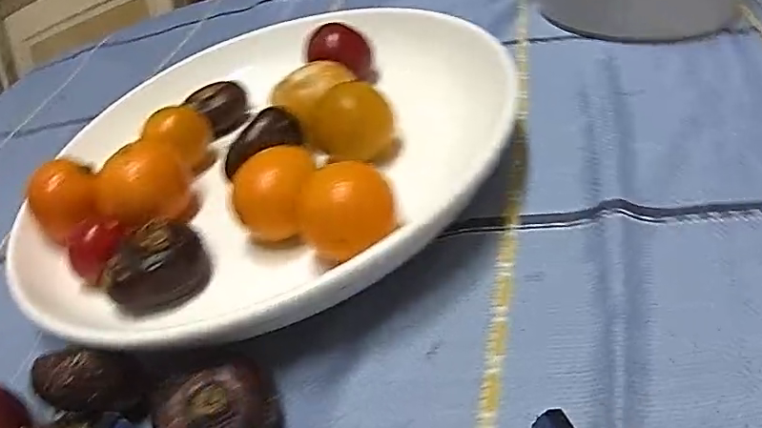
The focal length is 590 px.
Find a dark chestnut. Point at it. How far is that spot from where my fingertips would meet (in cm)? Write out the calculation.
Where the fingertips would meet: at (341, 425), depth ≈ 12.9 cm
Dark chestnut: at (276, 128), depth ≈ 24.5 cm
Forward = object depth - fingertip depth = 24.5 - 12.9 = 11.6 cm
Right of the fingertips ≈ -2.7 cm
Down from the fingertips ≈ -9.4 cm
Distance = √(forward² + right² + down²) = √(11.6² + (-2.7)² + (-9.4)²) = 15.2 cm
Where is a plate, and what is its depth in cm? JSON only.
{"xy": [445, 80], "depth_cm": 28.0}
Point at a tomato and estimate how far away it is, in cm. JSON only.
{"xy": [91, 248], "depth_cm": 24.0}
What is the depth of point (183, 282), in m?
0.223
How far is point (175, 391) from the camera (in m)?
0.180
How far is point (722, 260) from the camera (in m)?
0.172
